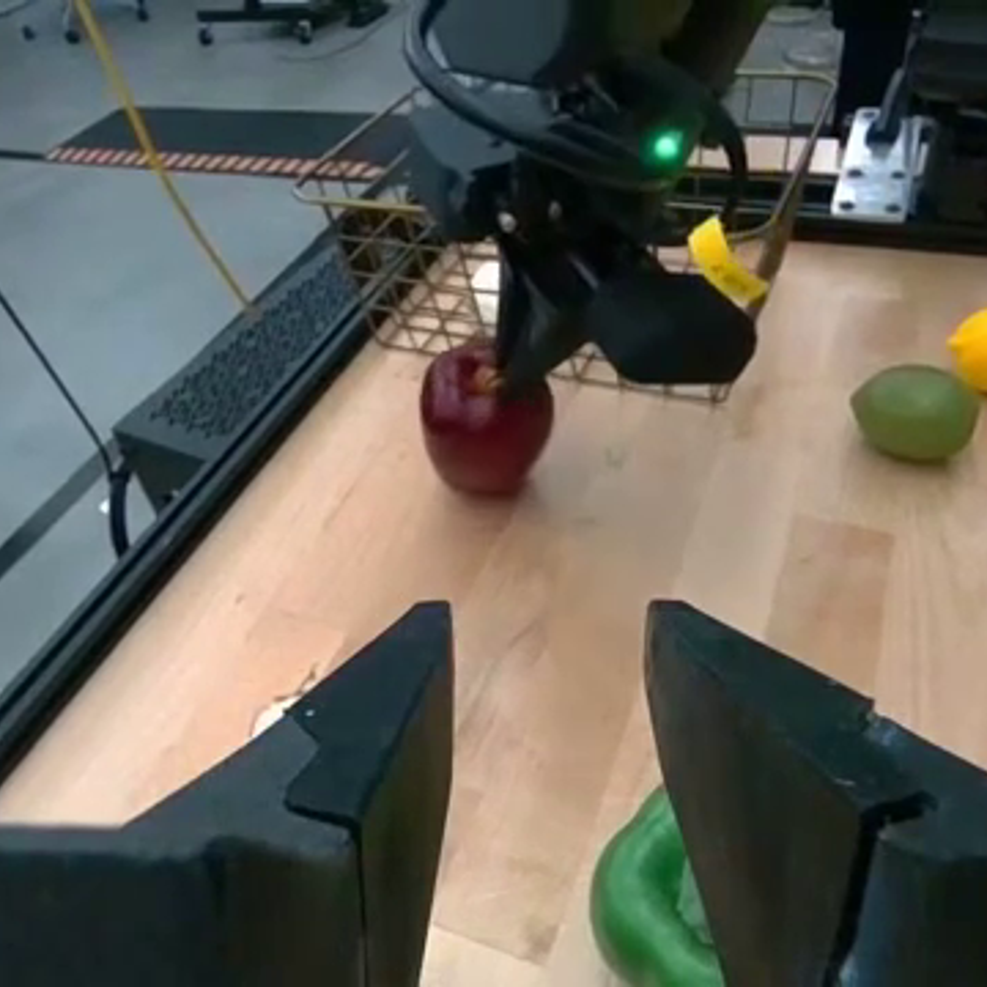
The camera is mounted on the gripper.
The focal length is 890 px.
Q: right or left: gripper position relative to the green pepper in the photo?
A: left
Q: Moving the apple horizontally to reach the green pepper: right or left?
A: right
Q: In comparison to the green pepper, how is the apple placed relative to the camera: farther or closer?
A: farther
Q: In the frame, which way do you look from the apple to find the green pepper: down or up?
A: down
